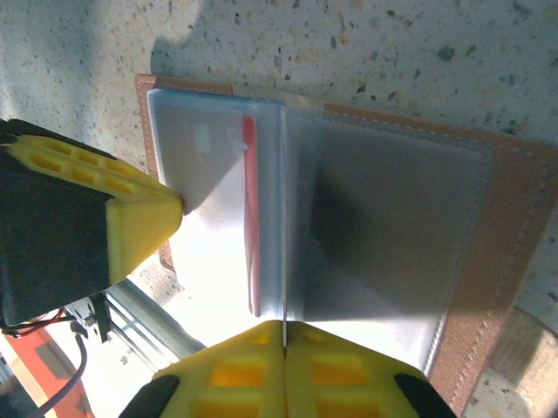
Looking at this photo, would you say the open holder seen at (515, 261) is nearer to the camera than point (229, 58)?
Yes.
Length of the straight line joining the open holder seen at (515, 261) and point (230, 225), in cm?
Straight line: 9.4 cm.
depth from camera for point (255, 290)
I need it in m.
Approximately 0.139 m.
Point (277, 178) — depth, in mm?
Approximately 115 mm.
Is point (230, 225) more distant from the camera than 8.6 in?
No.
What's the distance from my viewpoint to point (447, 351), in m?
Looks like 0.101 m.
